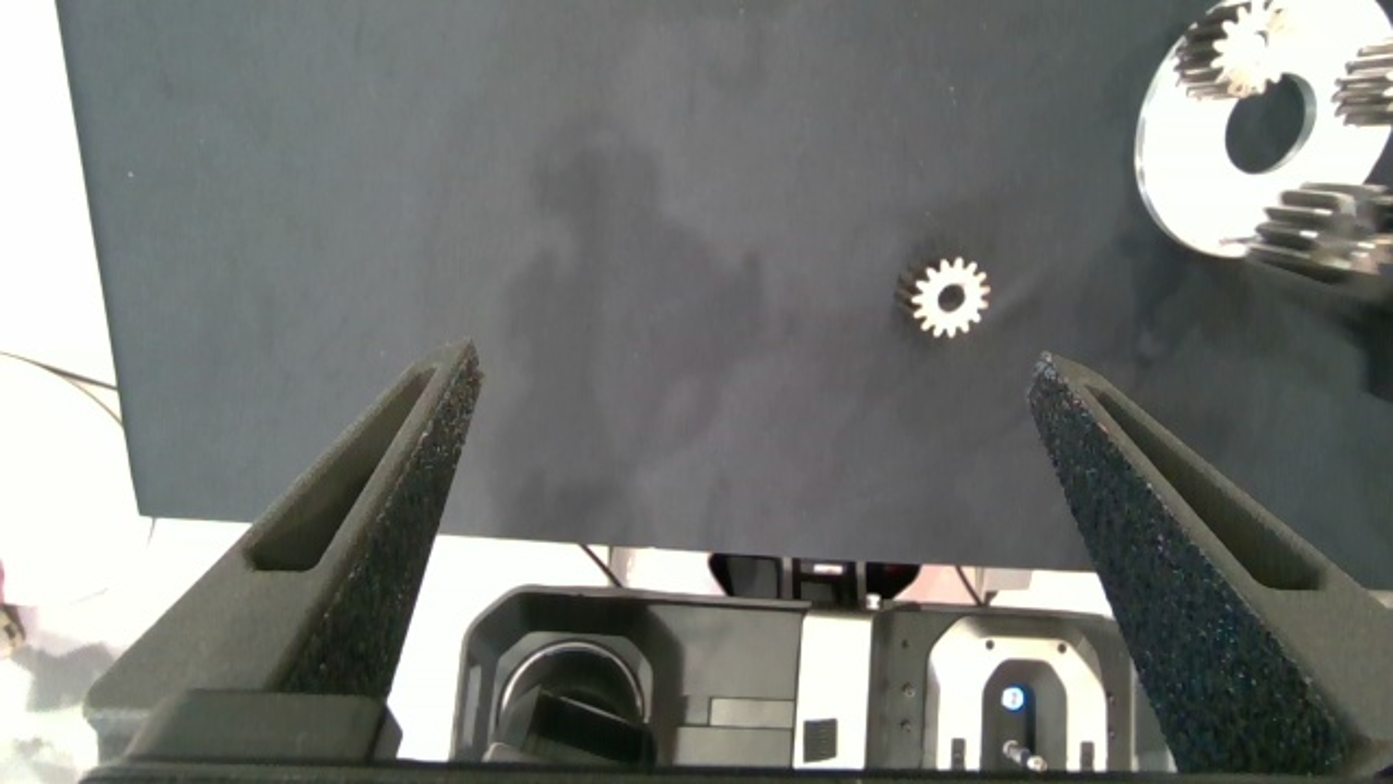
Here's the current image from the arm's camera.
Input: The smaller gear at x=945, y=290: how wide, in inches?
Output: 2 in, roughly.
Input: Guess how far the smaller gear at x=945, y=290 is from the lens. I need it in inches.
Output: The depth is 15 in.
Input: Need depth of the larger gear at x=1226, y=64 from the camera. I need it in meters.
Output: I'd say 0.33 m.
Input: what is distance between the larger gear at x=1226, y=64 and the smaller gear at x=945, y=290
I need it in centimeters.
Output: I get 16 cm.
